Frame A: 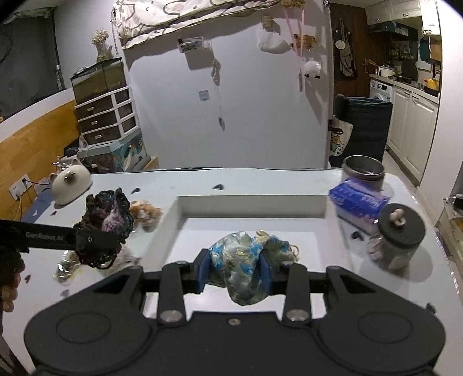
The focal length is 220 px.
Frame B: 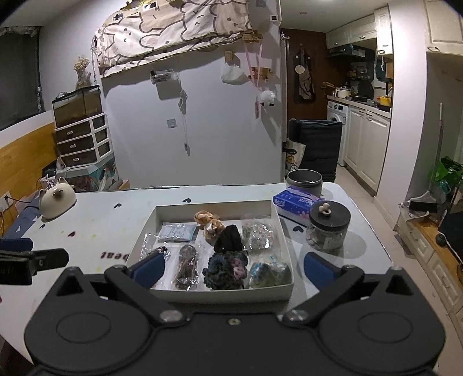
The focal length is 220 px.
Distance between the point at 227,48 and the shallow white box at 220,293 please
46.9 inches
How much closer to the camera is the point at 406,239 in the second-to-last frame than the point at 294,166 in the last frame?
44.7 inches
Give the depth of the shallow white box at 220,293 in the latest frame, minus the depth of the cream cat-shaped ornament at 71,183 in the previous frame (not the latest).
-10.2 inches
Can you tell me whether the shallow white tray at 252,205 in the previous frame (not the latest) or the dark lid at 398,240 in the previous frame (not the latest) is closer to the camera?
The dark lid
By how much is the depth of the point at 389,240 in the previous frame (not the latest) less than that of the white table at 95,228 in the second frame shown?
11.7 inches
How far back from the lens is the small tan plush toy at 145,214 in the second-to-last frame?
17.8 inches
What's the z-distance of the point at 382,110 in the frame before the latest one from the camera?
37.4 inches
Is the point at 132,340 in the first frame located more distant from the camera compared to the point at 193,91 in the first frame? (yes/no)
No
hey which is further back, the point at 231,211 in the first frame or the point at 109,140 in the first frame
The point at 109,140 in the first frame
